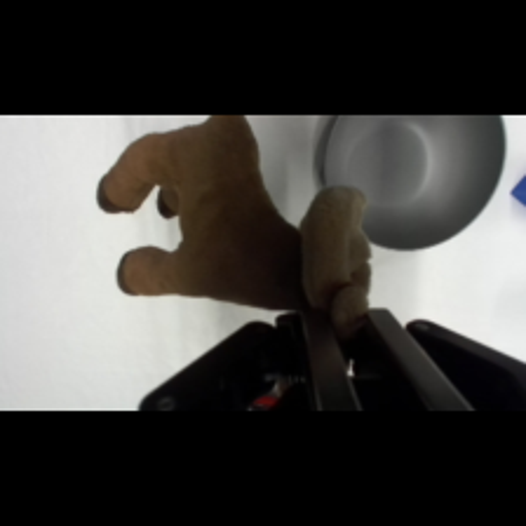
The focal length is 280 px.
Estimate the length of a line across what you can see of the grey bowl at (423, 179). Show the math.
True size ≈ 17.0 cm
Edges: (325, 183), (496, 183)
Apparent size = 496 − 325 = 171 px
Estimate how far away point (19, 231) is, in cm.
35.0
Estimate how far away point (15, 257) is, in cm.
35.7
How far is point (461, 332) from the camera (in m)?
0.382
